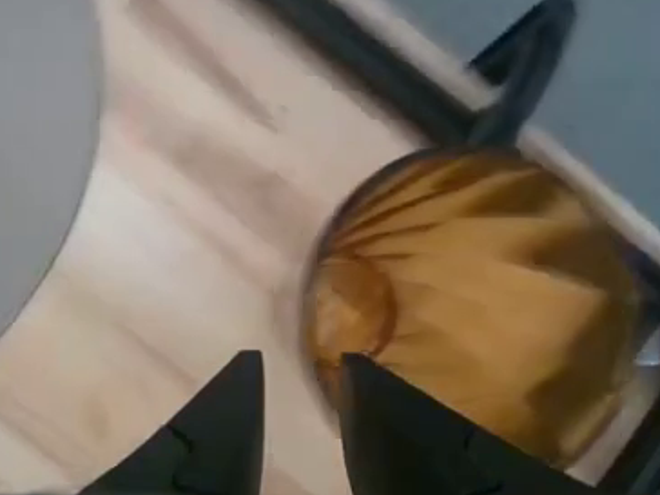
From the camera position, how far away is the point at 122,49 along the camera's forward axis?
290 mm

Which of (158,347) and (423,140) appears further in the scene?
(423,140)

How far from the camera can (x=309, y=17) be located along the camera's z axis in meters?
0.299

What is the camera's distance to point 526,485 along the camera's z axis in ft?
0.209

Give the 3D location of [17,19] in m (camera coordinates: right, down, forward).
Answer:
(-0.154, -0.113, 0.278)

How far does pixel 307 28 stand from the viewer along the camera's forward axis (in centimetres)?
30.1

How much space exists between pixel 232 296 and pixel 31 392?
10.7 centimetres

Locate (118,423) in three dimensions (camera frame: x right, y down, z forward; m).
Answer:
(-0.102, 0.085, 0.273)

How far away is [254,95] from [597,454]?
0.249 meters

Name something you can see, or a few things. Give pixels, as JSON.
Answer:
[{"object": "amber ribbed cup", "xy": [490, 300]}]

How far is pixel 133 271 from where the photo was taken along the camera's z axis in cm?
28.1

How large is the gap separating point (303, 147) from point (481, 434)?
9.60 inches

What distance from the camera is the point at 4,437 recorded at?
26.0 centimetres

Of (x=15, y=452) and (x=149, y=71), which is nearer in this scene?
(x=15, y=452)

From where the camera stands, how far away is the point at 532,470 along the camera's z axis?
0.220ft

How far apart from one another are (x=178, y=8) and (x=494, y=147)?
6.68 inches

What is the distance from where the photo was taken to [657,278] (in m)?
0.333
